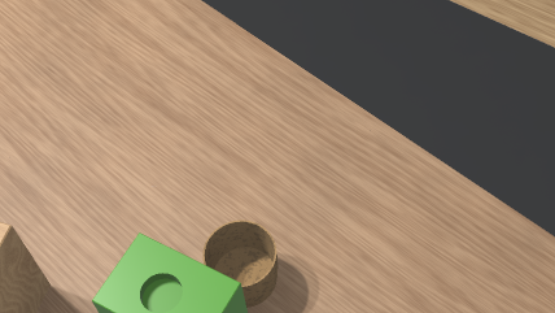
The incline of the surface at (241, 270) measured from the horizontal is 0 deg.
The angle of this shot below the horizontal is 57 deg.
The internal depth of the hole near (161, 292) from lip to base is 0.7 centimetres.
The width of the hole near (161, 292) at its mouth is 2.3 centimetres.
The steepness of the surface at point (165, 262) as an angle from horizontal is 0 deg.
